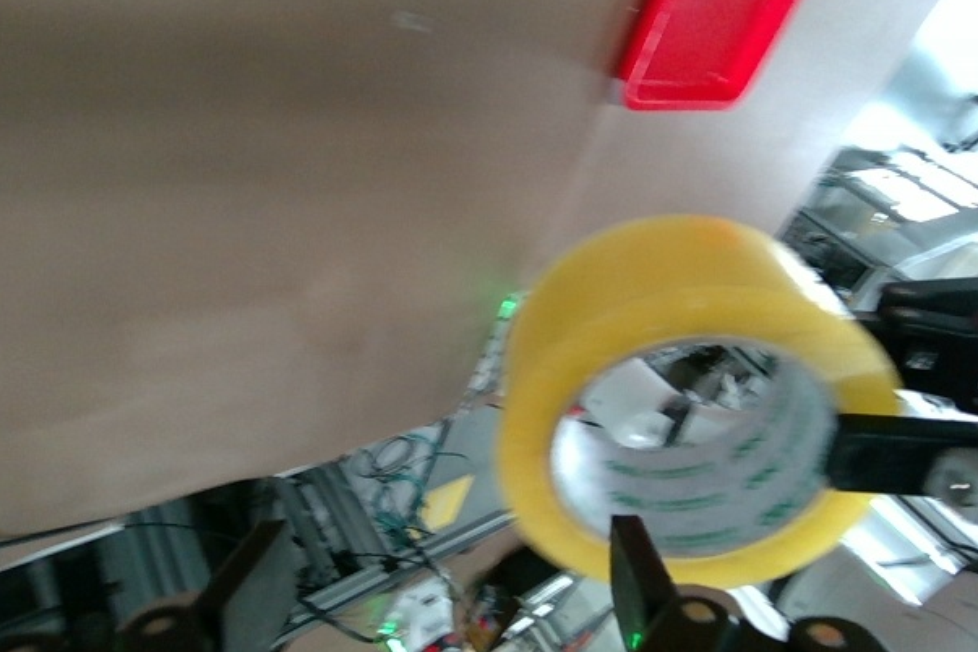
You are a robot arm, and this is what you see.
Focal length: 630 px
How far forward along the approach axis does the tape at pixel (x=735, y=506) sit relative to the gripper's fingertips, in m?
0.109 m.
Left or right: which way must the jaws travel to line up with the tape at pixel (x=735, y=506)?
Right.
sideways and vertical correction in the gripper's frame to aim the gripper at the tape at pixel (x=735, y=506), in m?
Right: 0.117 m / down: 0.039 m.
